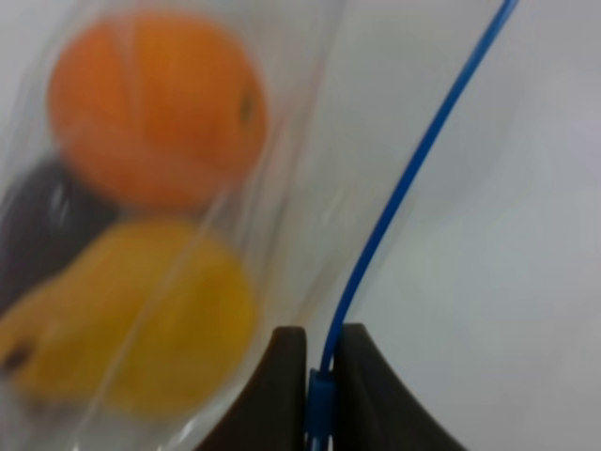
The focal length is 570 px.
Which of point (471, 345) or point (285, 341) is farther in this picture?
point (471, 345)

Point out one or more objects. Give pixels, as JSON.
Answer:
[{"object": "blue zipper strip", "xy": [404, 178]}, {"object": "yellow pear", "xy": [132, 311]}]

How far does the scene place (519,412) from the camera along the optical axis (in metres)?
0.191

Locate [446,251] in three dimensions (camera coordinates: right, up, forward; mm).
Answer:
(51, -8, 207)

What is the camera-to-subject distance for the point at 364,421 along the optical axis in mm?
85

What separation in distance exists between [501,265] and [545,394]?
0.145 feet

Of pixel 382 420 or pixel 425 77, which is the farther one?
pixel 425 77

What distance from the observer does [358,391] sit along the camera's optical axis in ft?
0.308

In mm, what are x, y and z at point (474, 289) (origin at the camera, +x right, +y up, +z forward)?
(60, -21, 202)

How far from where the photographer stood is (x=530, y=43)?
211mm

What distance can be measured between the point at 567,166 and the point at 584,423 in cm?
8.6

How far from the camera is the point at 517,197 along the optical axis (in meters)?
0.203

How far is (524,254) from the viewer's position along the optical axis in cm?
19.9

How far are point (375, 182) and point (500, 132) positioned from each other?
0.161 feet

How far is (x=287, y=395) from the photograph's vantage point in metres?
0.092

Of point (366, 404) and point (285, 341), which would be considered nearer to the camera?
point (366, 404)

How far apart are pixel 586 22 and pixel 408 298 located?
0.119 meters

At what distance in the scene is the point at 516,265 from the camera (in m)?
0.199
